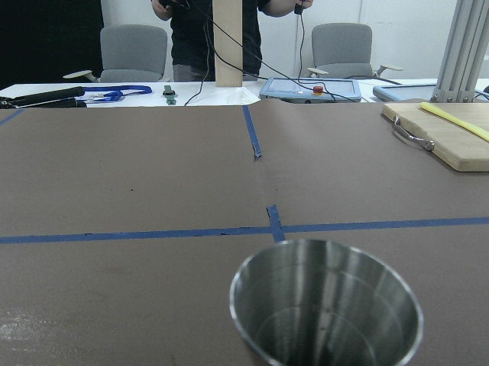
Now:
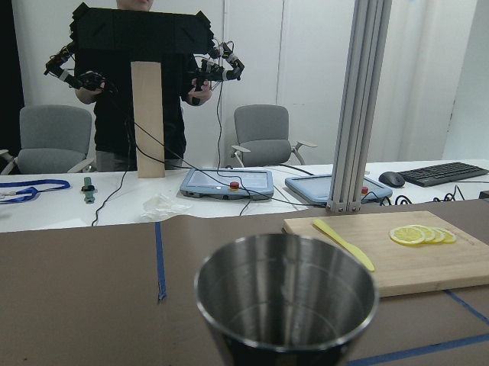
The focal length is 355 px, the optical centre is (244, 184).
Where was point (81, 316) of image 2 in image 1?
[180, 165]
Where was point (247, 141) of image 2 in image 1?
[325, 64]
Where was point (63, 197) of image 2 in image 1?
[147, 99]
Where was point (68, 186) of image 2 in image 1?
[150, 91]
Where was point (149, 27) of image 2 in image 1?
out of view
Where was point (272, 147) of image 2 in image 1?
[351, 71]
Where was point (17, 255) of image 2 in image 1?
[113, 122]
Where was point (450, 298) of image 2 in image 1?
out of view
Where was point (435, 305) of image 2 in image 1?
out of view
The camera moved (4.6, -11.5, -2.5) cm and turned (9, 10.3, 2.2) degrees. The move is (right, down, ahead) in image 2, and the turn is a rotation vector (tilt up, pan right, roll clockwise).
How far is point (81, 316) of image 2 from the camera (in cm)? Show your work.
Match in image 1: (180, 165)
Lens distortion: small
With the camera's turn undone = (180, 165) rotated by (-9, -10.3, -2.2) degrees = (111, 225)
Disparity in y = 225 − 316 = -91 px
Pixels from centre = 225 − 184 = 41 px
Depth = (focal length × move down − pixels from centre × move ahead) / disparity = (355 × (-11.5) − 41 × (-2.5)) / (-91) = (-4082.5 − (-102.5)) / (-91) = -3980 / (-91) = 43.7 cm
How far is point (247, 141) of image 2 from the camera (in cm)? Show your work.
Match in image 1: (325, 64)
Lens distortion: small
With the camera's turn undone = (325, 64) rotated by (-9, -10.3, -2.2) degrees = (255, 124)
Disparity in y = 124 − 141 = -17 px
Pixels from centre = 124 − 184 = -60 px
Depth = (focal length × move down − pixels from centre × move ahead) / disparity = (355 × (-11.5) − (-60) × (-2.5)) / (-17) = (-4082.5 − 150) / (-17) = -4232.5 / (-17) = 249.0 cm
